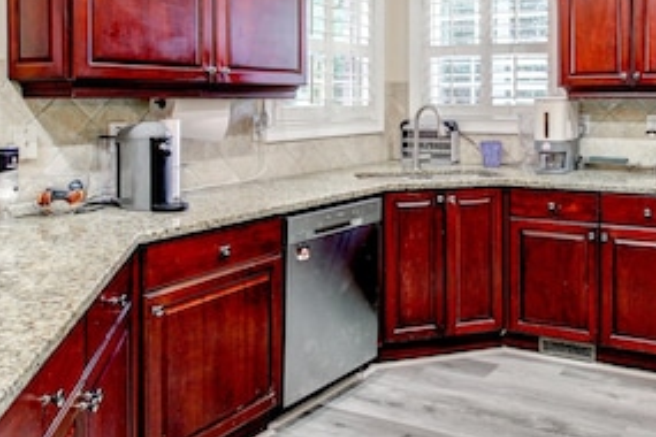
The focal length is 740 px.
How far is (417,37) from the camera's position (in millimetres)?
4736

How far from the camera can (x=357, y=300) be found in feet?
11.9

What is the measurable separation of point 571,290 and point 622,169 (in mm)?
839

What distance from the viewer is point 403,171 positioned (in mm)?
4278

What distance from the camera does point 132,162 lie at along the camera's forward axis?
3.02m

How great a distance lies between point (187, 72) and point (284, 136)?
3.64ft

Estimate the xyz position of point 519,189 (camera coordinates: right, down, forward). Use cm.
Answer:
(100, -15, 378)

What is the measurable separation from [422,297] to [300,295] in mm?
860

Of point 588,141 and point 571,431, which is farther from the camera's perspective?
point 588,141

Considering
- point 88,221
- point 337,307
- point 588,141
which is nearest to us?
point 88,221

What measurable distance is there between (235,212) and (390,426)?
44.0 inches

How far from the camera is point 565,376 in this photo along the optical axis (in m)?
3.60

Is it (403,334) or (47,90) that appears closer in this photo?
(47,90)

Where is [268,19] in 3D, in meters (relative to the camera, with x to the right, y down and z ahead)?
(-0.26, -0.90, 3.39)

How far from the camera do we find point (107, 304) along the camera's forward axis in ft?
7.34

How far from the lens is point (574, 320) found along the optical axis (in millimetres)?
3709

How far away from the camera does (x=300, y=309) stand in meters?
3.30

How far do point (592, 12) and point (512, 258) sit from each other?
1386mm

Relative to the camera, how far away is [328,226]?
3.38 metres

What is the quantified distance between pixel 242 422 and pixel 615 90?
7.86 feet

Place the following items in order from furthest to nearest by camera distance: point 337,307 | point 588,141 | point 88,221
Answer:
point 588,141
point 337,307
point 88,221

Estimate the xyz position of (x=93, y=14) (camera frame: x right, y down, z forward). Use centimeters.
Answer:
(-79, -72, 273)

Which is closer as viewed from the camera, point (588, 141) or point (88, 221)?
point (88, 221)
